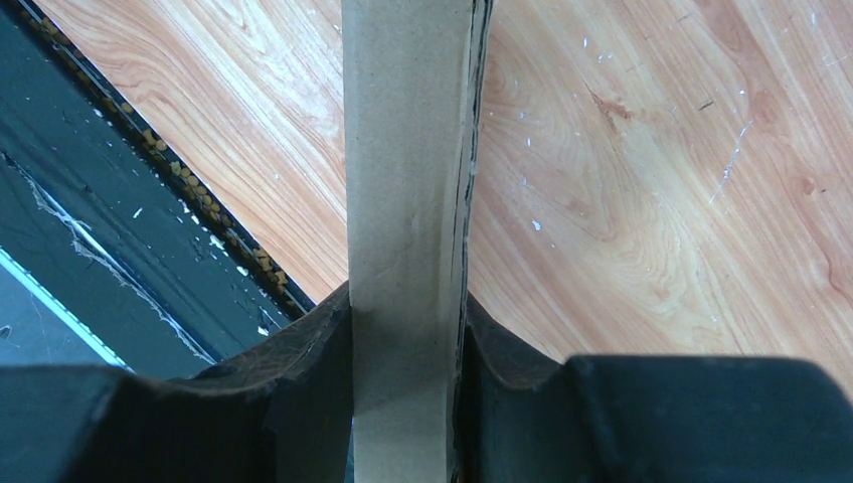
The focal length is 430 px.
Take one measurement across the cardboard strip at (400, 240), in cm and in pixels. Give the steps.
Actual size ≈ 3.0 cm
Edge pixels: (349, 240), (466, 240)
Size in pixels = 466 - 349 = 117 px
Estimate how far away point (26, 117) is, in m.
0.247
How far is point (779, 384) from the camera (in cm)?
3.3
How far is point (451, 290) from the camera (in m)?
0.113
